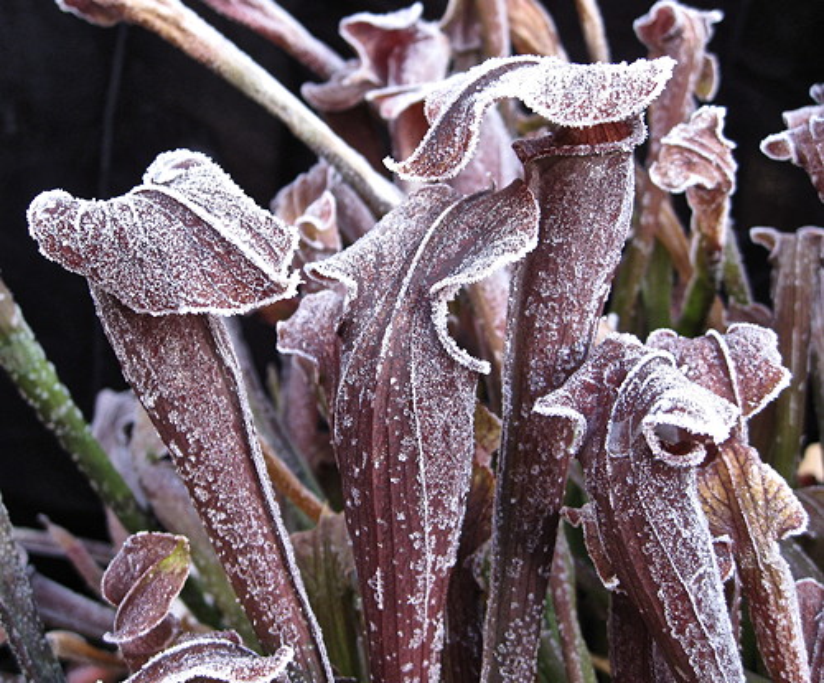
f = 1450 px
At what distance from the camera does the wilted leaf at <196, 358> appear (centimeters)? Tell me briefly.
Along the camera's viewing axis, the wilted leaf at <196, 358> is 25.6 centimeters out.
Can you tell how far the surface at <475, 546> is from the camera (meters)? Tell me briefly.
The surface at <475, 546> sits 0.297 meters from the camera.
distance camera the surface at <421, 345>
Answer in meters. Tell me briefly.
In this image, the depth of the surface at <421, 345> is roughly 0.256 meters.
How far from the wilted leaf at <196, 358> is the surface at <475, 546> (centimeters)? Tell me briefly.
The 3D distance between the surface at <475, 546> and the wilted leaf at <196, 358> comes to 7.6 centimeters.
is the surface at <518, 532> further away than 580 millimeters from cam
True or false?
false
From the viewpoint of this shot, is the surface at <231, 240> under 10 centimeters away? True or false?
false
